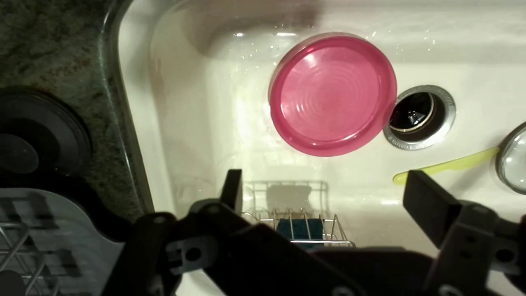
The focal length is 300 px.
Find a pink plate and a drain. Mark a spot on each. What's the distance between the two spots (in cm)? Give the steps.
Pink plate: at (333, 94), depth ≈ 45.5 cm
Drain: at (447, 127), depth ≈ 48.6 cm
Offset in the image plane ≈ 19.7 cm
Depth offset = 48.6 - 45.5 = 3.1 cm
Straight-line distance = sqrt(offset in the image plane^2 + depth offset^2) = sqrt(19.7^2 + 3.1^2) = 19.9 cm
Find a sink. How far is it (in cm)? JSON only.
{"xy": [181, 123], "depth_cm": 34.8}
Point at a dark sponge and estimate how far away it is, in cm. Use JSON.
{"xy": [310, 234], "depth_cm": 42.7}
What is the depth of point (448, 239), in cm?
9.1
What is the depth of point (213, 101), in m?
0.450
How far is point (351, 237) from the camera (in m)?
0.597
